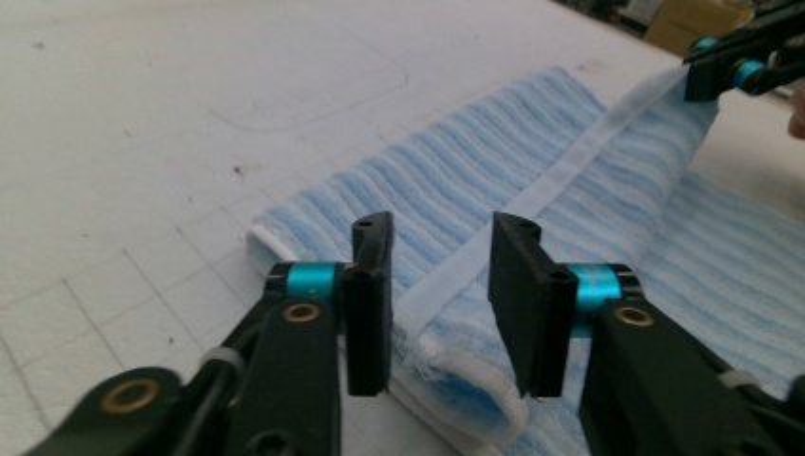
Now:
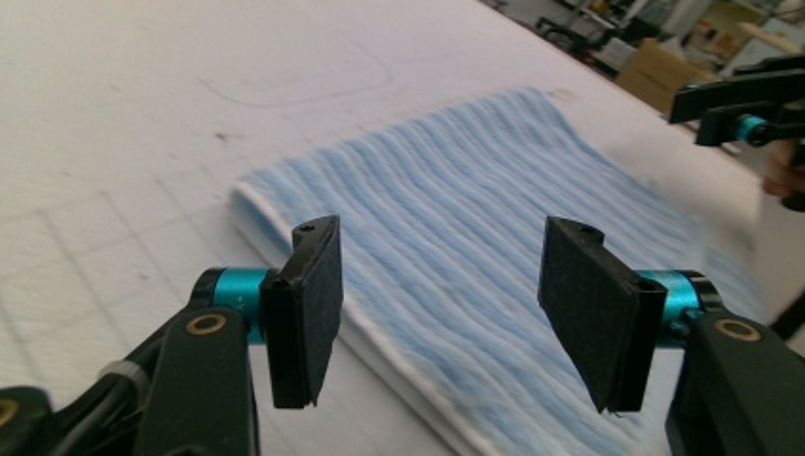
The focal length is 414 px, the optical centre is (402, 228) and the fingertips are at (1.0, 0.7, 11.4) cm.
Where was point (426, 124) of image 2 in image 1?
[448, 127]
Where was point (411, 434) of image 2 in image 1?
out of view
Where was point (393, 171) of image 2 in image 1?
[419, 185]
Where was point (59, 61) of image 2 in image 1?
[72, 113]
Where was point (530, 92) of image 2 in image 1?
[555, 72]
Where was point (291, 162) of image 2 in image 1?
[307, 194]
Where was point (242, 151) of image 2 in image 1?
[260, 183]
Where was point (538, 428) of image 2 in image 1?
out of view
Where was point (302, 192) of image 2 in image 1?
[321, 227]
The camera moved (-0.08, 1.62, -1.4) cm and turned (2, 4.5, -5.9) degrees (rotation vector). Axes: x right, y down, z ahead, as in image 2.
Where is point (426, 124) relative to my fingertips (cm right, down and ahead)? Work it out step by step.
Match in image 1: (448, 127)
Lens distortion: small
Corrected for the turn = (448, 127) rotated by (-2, -4.5, 5.9) degrees = (424, 146)
Shift in y = 146 - 124 = 22 px
Pixels from centre = 146 - 228 = -82 px
Depth = (focal length · move down - pixels from centre · move ahead) / shift = (414 · 1.62 - (-82) · (-1.4)) / 22 = (670.68 - 114.8) / 22 = 555.88 / 22 = 25.3 cm
Right of the camera = (x - centre x) · depth / focal length = (426 - 402) · 25.3 / 414 = 1.5 cm
Down from the camera = (y - centre y) · depth / focal length = (124 - 228) · 25.3 / 414 = -6.4 cm
Offset = (right, down, depth) - fingertips = (1.5, -6.4, 25.3) - (1.0, 0.7, 11.4) = (0.5, -7.1, 13.9) cm
Between the fingers? no
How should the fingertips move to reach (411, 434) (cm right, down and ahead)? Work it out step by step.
Match in image 1: out of view, so can't triangulate
Depth by eye ≈ 13.5 cm
Right of the camera = (x - centre x) · depth / focal length = (411 - 402) · 13.5 / 414 = 0.3 cm
Down from the camera = (y - centre y) · depth / focal length = (434 - 228) · 13.5 / 414 = 6.7 cm
Offset = (right, down, depth) - fingertips = (0.3, 6.7, 13.5) - (1.0, 0.7, 11.4) = (-0.7, 6.0, 2.1) cm
Between the fingers? no
